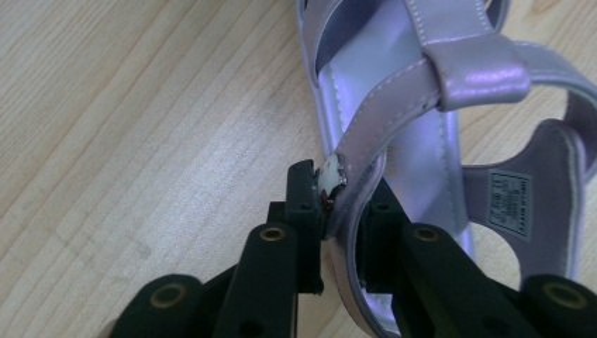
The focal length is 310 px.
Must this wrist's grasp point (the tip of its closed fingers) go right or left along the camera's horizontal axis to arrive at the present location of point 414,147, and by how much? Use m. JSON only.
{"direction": "right", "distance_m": 0.031}

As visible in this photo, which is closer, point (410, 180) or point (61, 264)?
point (410, 180)

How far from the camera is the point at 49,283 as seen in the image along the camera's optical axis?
0.444 ft

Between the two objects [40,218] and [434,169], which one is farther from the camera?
[40,218]

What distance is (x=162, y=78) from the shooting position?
0.136m

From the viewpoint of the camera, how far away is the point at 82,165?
136 mm

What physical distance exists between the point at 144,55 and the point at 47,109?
0.050 m

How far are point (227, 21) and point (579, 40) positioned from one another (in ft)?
0.504

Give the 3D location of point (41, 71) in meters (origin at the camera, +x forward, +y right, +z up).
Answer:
(0.138, -0.117, 0.045)

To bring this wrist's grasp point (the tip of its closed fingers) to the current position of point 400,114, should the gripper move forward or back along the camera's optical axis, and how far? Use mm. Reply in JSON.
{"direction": "back", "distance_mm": 52}

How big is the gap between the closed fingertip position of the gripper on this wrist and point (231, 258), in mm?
54

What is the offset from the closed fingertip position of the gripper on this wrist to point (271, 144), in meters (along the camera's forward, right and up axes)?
(0.021, -0.022, 0.018)

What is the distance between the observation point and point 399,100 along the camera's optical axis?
0.063 metres

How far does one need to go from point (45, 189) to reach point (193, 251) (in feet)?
0.239

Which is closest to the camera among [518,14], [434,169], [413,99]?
[413,99]

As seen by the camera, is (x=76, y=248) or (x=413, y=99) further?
(x=76, y=248)

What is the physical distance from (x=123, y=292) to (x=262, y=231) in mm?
101

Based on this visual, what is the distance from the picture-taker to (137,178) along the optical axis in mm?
135

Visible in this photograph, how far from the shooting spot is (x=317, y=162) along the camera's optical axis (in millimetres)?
132

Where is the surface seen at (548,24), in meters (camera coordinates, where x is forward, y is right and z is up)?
(0.132, 0.109, 0.063)

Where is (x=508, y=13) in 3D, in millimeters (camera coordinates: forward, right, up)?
(133, 92, 68)

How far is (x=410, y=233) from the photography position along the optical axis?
0.235 ft

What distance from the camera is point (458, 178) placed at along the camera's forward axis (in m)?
0.107

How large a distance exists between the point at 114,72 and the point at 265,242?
118 mm

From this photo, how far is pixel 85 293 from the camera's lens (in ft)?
0.442

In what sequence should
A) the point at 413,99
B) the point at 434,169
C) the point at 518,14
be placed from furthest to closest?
the point at 518,14 > the point at 434,169 > the point at 413,99

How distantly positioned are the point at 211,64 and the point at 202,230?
7.4 cm
